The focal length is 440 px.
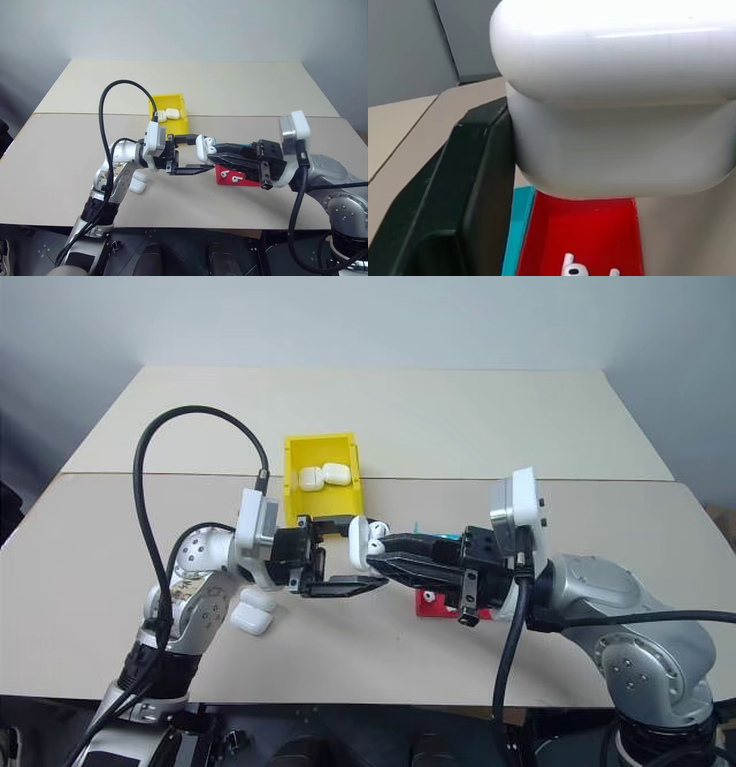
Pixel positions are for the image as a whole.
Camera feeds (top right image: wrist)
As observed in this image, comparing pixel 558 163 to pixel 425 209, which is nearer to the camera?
pixel 425 209

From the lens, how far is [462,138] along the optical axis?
7.9cm

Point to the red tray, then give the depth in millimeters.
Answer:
(573, 237), 312 millimeters

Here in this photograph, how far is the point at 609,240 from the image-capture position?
299 millimetres

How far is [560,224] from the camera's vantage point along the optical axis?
32.8cm

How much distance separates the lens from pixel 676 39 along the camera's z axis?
2.69 inches

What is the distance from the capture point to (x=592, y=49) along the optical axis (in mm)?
70

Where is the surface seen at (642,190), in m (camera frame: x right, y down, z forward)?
(0.019, 0.011, 0.094)

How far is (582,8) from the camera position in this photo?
0.071 m

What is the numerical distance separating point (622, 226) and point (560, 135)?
0.233 m

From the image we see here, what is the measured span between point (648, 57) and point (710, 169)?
33mm

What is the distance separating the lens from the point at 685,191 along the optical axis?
0.093 meters

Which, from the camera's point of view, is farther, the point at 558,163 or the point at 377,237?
the point at 558,163

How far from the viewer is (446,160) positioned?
7.4cm

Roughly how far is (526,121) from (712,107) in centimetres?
3.7

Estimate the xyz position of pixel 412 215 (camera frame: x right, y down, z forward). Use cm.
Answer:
(-2.0, 1.1, 6.6)

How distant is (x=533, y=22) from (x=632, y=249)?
24.2cm
